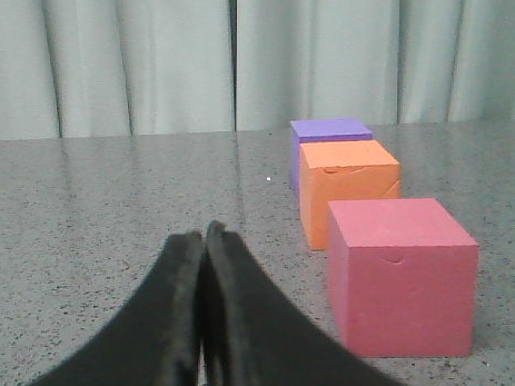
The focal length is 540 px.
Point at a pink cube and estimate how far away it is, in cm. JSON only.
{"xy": [403, 260], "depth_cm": 25.9}
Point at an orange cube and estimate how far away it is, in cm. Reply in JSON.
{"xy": [343, 169], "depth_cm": 37.3}
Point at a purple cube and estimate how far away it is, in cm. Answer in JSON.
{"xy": [330, 128], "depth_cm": 48.0}
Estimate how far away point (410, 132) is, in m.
0.679
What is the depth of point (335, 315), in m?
0.304
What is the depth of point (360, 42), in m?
0.694
